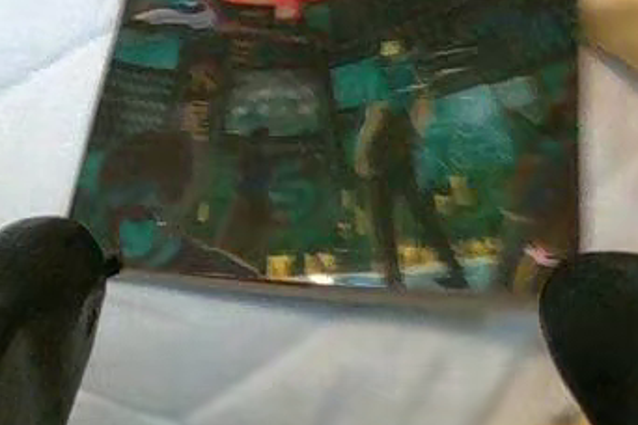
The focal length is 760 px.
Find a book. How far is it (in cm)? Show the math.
Pixel: (336, 101)
Opposite edges: (116, 31), (575, 31)
Size in pixels = 575 - 116 = 459 px
Real size ≈ 13.8 cm
Depth = focal length * real size / size in pixels = 760 * 13.8 / 459 = 22.8 cm
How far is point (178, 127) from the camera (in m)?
0.229
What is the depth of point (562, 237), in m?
0.186
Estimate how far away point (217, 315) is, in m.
0.224
